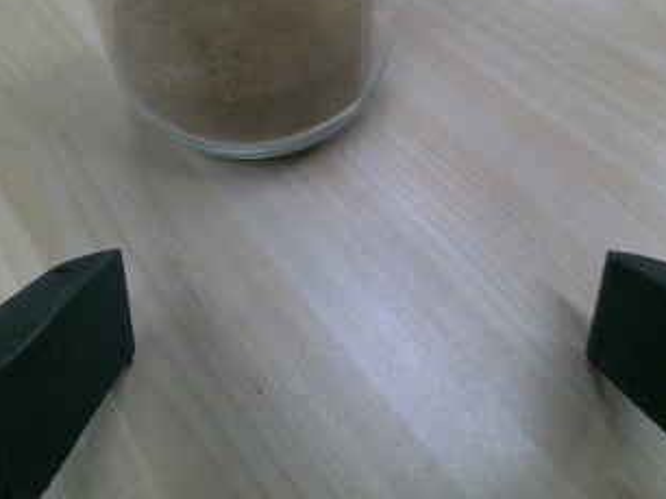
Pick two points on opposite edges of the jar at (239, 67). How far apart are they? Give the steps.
Actual span: about 7.1 cm
Opposite edges: (114, 67), (381, 67)
Span in pixels = 381 - 114 = 267 px
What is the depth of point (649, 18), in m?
0.158
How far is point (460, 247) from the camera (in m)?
0.118
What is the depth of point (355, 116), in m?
0.133
